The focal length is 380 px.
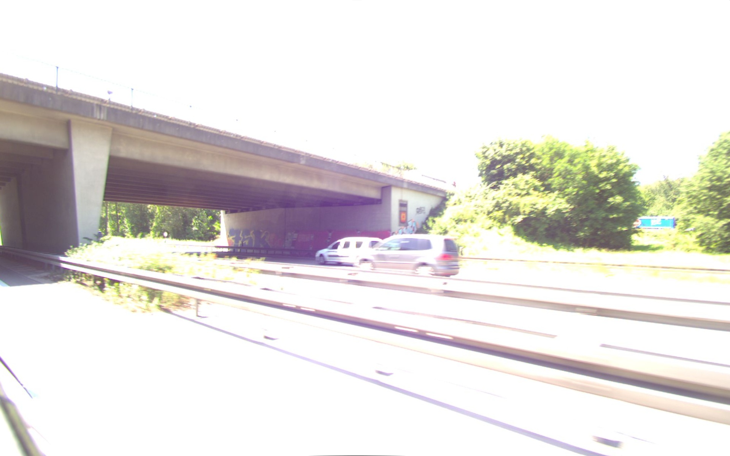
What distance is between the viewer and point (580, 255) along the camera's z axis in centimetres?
1993

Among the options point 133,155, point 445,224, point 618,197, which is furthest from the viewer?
point 618,197

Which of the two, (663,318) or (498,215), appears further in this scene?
(498,215)

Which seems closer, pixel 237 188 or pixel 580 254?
pixel 580 254

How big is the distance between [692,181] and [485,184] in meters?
19.1

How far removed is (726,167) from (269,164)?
38429mm

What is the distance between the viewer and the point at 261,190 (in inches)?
1142

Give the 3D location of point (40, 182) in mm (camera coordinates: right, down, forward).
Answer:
(-16036, -2177, 19056)

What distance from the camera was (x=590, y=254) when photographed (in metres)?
19.8

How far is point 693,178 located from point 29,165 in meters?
51.2

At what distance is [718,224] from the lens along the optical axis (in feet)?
108

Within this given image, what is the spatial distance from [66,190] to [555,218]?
38188 mm

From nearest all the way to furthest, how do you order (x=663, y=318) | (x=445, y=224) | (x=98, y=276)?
(x=663, y=318)
(x=98, y=276)
(x=445, y=224)

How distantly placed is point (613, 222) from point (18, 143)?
43338 mm

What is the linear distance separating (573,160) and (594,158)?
264 cm

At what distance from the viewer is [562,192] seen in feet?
127

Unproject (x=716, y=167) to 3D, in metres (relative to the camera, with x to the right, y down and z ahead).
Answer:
(30.95, -5.02, 32.84)

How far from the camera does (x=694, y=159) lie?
36.1 metres

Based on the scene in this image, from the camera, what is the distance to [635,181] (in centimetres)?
3575

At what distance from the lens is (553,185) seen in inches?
1403

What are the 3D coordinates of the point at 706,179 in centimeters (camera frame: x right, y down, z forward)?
(3143, -416, 3437)

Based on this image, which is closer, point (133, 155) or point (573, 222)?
point (133, 155)

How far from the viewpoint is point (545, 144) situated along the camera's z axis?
37.0 meters
